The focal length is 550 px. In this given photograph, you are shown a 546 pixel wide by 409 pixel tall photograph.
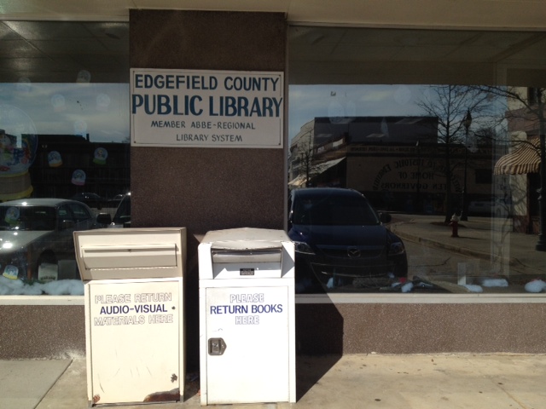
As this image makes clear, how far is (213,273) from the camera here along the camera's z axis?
13.7ft

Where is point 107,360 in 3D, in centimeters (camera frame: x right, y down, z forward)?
(-127, 120, 422)

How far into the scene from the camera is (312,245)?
573 cm

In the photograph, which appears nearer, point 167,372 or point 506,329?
point 167,372

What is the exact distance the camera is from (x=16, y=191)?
5.99 metres

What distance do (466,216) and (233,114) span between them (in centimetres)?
300

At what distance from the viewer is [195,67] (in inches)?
203

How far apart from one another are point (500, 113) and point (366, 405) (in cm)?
392

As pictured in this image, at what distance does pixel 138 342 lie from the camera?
4.23 metres

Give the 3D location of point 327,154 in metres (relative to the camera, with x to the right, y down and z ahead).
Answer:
(0.58, -0.53, 5.88)

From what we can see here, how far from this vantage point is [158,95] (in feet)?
16.8

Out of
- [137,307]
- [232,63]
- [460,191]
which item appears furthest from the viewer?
[460,191]

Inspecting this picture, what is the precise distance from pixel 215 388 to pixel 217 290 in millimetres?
769

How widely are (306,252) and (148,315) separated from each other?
1.99 meters

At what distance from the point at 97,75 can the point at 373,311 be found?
3805 mm

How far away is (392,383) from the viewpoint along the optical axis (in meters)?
4.79

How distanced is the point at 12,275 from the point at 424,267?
14.4ft

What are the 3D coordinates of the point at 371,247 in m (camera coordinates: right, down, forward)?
(1.04, 0.46, 5.83)

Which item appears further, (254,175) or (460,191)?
(460,191)

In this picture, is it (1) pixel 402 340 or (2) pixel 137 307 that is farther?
(1) pixel 402 340

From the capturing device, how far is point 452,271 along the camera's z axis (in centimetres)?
606

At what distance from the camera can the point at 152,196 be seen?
17.1ft

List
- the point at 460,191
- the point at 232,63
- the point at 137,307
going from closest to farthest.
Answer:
the point at 137,307 → the point at 232,63 → the point at 460,191
